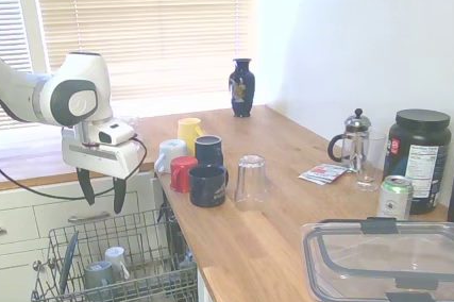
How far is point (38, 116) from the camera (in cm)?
77.5
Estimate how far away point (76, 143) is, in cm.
92.2
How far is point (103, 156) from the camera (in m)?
0.888
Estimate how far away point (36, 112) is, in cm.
77.0
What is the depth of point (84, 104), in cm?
78.6
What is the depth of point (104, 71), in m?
0.841
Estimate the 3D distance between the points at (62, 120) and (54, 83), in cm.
6.7
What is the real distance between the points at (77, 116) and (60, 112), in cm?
3.4
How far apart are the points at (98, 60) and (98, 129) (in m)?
0.136
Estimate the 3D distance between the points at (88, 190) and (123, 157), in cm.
17.7
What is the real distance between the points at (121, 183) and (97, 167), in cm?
6.3
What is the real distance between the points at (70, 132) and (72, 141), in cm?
2.8
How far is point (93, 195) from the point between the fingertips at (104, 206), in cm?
4.5
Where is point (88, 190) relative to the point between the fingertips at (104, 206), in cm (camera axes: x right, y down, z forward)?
-3.8, -3.7, 0.3
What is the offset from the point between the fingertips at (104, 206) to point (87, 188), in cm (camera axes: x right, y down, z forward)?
-4.0, -4.2, -0.1
